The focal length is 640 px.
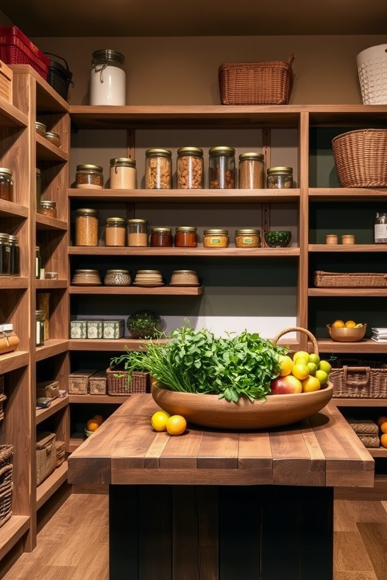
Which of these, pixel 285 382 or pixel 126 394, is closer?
pixel 285 382

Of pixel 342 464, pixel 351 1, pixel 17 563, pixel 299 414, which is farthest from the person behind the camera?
pixel 351 1

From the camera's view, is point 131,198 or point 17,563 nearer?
point 17,563

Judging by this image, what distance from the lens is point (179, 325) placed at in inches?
157

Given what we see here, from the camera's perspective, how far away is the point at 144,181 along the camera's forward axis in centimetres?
401

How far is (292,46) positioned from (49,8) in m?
1.43

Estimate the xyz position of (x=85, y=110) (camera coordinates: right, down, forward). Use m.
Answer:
(-0.62, -1.02, 3.71)

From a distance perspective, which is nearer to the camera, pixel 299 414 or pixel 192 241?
pixel 299 414

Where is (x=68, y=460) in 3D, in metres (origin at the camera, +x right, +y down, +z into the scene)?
(-0.32, 0.44, 1.62)

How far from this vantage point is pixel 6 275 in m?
2.79

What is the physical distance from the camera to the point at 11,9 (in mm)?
3649

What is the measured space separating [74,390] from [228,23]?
2321 millimetres

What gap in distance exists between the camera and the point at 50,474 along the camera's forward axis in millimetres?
3435

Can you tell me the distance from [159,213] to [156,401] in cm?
220

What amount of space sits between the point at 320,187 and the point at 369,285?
2.29 feet

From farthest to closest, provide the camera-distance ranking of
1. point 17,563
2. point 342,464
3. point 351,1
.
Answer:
point 351,1 → point 17,563 → point 342,464

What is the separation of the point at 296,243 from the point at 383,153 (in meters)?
0.75

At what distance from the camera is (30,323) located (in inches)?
117

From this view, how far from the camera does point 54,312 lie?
376 cm

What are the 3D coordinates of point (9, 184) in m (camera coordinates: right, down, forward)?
(-0.82, -0.47, 2.88)

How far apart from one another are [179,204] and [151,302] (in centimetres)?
63

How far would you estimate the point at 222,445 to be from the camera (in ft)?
5.67

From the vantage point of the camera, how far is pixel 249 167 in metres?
3.67
